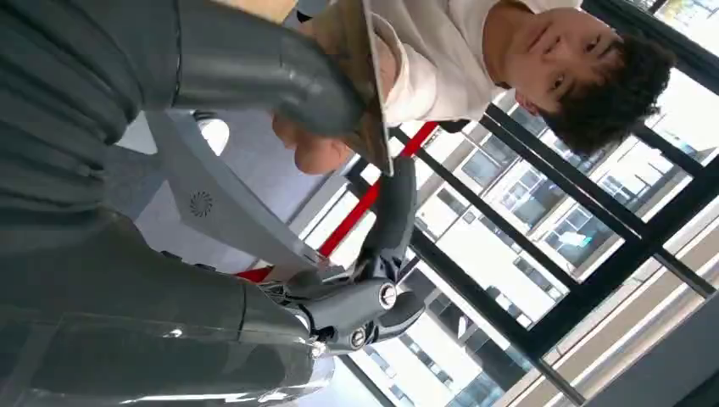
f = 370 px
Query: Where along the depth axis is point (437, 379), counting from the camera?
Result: about 333.8 cm
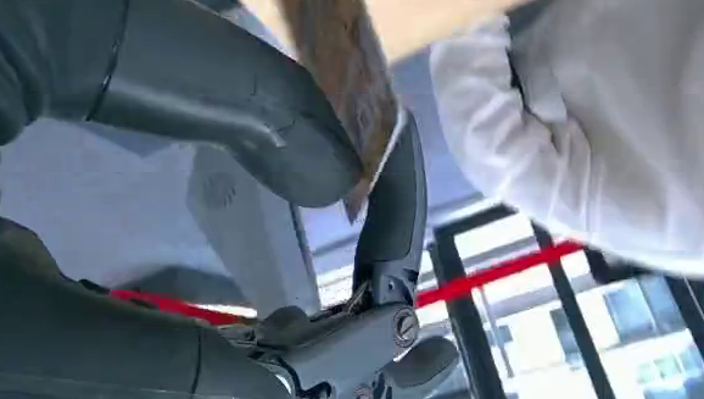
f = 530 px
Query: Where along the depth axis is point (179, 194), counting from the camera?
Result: about 236.4 cm
